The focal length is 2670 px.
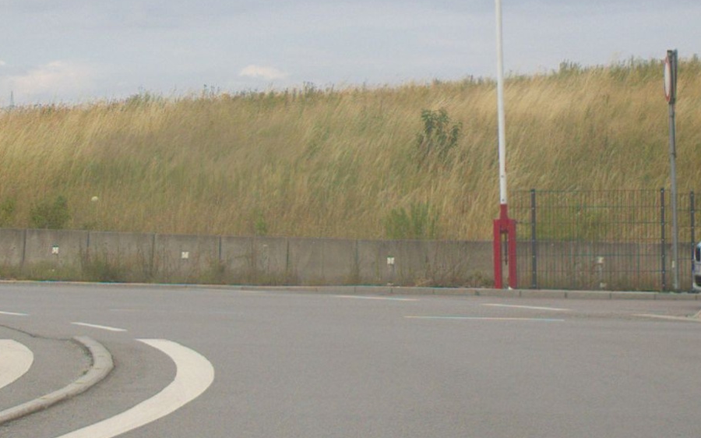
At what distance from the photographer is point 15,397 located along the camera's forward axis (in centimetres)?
1631

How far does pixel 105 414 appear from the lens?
1522 cm

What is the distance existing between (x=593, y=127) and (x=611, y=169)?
433cm

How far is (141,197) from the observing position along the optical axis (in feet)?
147

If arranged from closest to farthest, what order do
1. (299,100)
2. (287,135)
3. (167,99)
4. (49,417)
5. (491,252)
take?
(49,417)
(491,252)
(287,135)
(299,100)
(167,99)

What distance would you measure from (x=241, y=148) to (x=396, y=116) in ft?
14.0

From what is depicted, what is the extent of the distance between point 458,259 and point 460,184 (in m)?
5.42

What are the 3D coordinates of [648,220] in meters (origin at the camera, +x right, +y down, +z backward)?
(4.73, 0.02, -42.79)

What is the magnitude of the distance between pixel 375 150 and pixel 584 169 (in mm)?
3797

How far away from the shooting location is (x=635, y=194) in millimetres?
44511

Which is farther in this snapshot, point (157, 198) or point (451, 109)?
point (451, 109)

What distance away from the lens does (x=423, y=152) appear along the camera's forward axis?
1861 inches

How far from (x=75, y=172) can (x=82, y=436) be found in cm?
3218

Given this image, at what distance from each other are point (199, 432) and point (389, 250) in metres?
24.7

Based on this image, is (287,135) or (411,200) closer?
(411,200)

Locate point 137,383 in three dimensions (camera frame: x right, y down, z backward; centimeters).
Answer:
(-140, 107, -1756)

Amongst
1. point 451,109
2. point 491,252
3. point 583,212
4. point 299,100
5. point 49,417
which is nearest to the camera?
point 49,417

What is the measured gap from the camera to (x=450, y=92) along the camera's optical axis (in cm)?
5523

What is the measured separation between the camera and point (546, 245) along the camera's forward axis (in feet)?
130

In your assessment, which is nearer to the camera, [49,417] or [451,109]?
[49,417]

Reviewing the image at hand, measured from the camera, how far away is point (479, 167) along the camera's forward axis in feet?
143

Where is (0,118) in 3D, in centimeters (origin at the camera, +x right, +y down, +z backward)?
(-637, -181, -4830)

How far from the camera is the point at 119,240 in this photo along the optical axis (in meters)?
39.6
